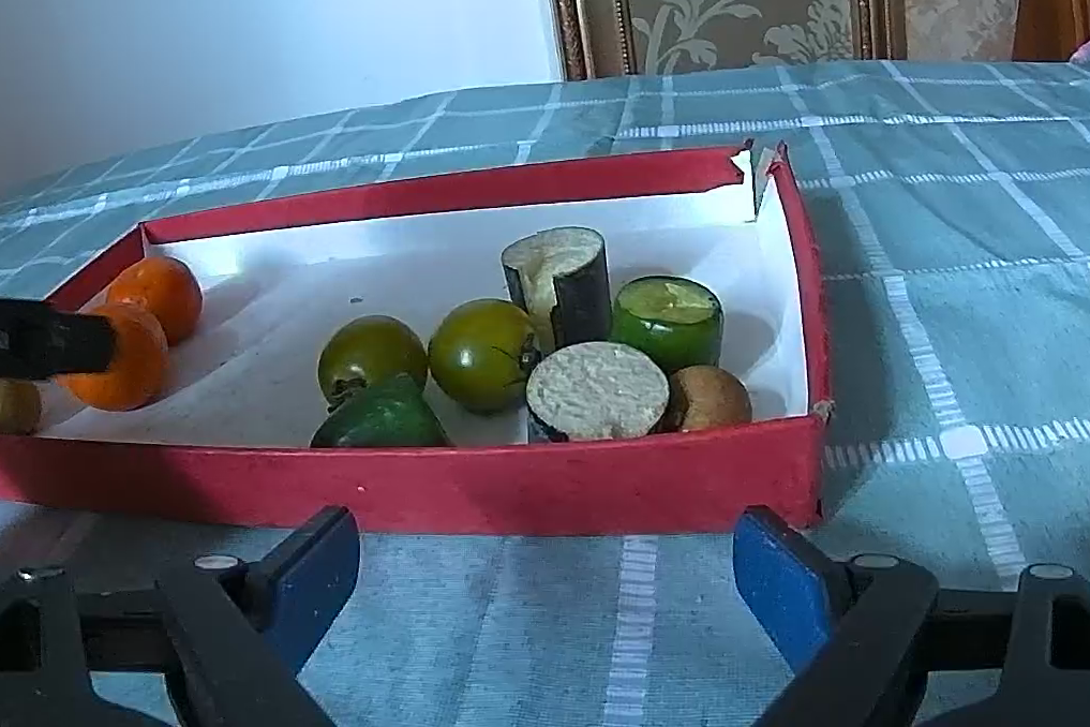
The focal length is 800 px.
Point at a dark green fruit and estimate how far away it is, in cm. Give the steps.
Location: (368, 352)
Edge pixels: (318, 368), (422, 346)
Apparent size = √((422 − 318)² + (368 − 346)²) = 106 px
Physical size ≈ 3.4 cm
Distance from the camera = focal length × physical size / apparent size = 800 × 3.4 / 106 = 25.7 cm
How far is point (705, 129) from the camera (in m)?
0.486
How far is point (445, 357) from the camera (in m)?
0.245
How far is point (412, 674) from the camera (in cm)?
16.9
